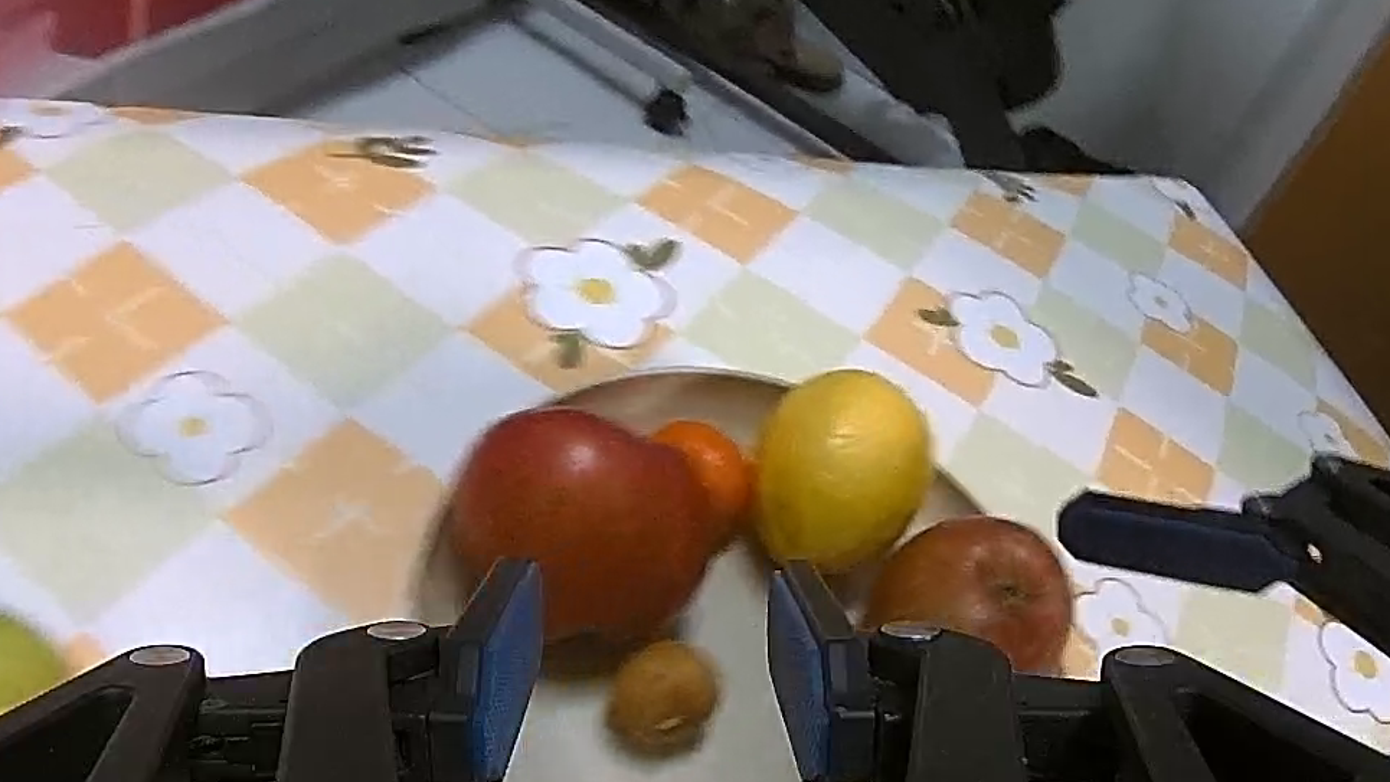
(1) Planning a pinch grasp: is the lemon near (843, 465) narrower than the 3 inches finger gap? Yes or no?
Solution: yes
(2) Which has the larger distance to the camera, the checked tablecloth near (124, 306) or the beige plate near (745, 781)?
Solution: The checked tablecloth lies farther out.
